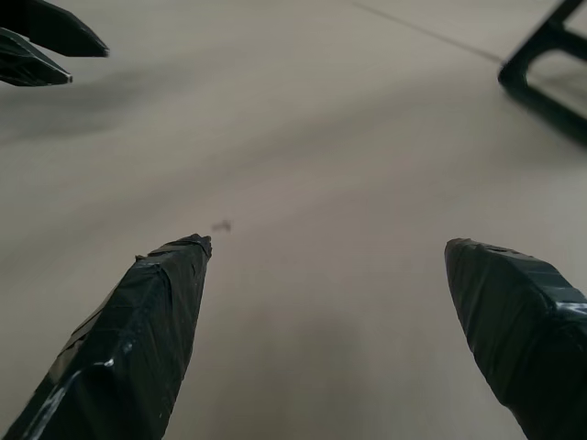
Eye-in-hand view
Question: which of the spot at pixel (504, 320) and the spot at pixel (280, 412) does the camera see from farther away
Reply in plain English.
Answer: Of the spot at pixel (504, 320) and the spot at pixel (280, 412), the one farther from the camera is the spot at pixel (280, 412).

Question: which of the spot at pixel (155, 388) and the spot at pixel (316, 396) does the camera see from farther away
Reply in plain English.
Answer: Of the spot at pixel (155, 388) and the spot at pixel (316, 396), the one farther from the camera is the spot at pixel (316, 396).

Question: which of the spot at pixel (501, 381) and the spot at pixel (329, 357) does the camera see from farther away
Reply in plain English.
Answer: Of the spot at pixel (501, 381) and the spot at pixel (329, 357), the one farther from the camera is the spot at pixel (329, 357).

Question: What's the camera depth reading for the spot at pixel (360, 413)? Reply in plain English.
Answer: By my estimate, the spot at pixel (360, 413) is 9.3 cm from the camera.

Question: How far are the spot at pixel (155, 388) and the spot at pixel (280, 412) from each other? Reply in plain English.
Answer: The segment joining the spot at pixel (155, 388) and the spot at pixel (280, 412) has a length of 4.2 cm.

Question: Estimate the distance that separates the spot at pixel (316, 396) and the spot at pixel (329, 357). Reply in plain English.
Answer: Between the spot at pixel (316, 396) and the spot at pixel (329, 357), the distance is 1.1 cm.

